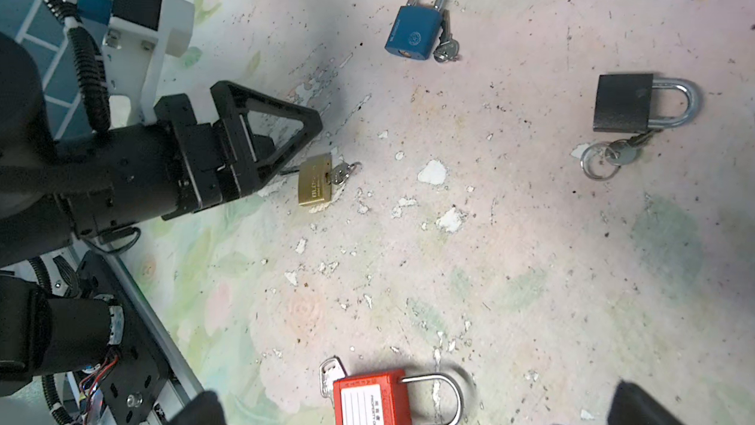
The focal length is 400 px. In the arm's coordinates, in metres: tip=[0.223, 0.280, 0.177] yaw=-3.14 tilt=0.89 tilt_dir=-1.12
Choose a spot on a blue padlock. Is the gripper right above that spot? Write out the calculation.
Blue padlock: at (416, 32)
Going straight down, the gripper lands at: (542, 354)
Error right in the image ≈ -0.069 m
Error up in the image ≈ 0.212 m
Image right, in the arm's axes = (cos(yaw), sin(yaw)) = (cos(-3.14), sin(-3.14)) = (-1.000, -0.002)
Image up, in the arm's axes = (-sin(yaw), cos(yaw)) = (0.002, -1.000)
Move = error right * image right + error up * image up = -0.069 * (-1.000, -0.002) + 0.212 * (0.002, -1.000) = (0.069, -0.212) m
Goal = tip + move = (0.223, 0.280) + (0.069, -0.212) = (0.292, 0.068) m
Length of the move = sqrt(0.069^2 + (-0.212)^2) = 0.223 m
Lined up (within 0.02 m)? 0.223 >= 0.02, so no
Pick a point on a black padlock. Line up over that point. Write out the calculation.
Black padlock: at (623, 102)
Going straight down, the gripper lands at: (542, 354)
Error right in the image ≈ 0.061 m
Error up in the image ≈ 0.129 m
Image right, in the arm's axes = (cos(yaw), sin(yaw)) = (cos(-3.14), sin(-3.14)) = (-1.000, -0.002)
Image up, in the arm's axes = (-sin(yaw), cos(yaw)) = (0.002, -1.000)
Move = error right * image right + error up * image up = 0.061 * (-1.000, -0.002) + 0.129 * (0.002, -1.000) = (-0.061, -0.129) m
Goal = tip + move = (0.223, 0.280) + (-0.061, -0.129) = (0.162, 0.151) m
Length of the move = sqrt((-0.061)^2 + (-0.129)^2) = 0.143 m
Lined up already (within 0.02 m)? 0.143 >= 0.02, so no
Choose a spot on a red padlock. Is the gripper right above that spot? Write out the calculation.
Red padlock: at (372, 401)
Going straight down, the gripper lands at: (542, 354)
Error right in the image ≈ -0.102 m
Error up in the image ≈ -0.028 m
Image right, in the arm's axes = (cos(yaw), sin(yaw)) = (cos(-3.14), sin(-3.14)) = (-1.000, -0.002)
Image up, in the arm's axes = (-sin(yaw), cos(yaw)) = (0.002, -1.000)
Move = error right * image right + error up * image up = -0.102 * (-1.000, -0.002) + (-0.028) * (0.002, -1.000) = (0.102, 0.028) m
Goal = tip + move = (0.223, 0.280) + (0.102, 0.028) = (0.325, 0.308) m
Length of the move = sqrt(0.102^2 + 0.028^2) = 0.106 m
Lined up (within 0.02 m)? 0.106 >= 0.02, so no
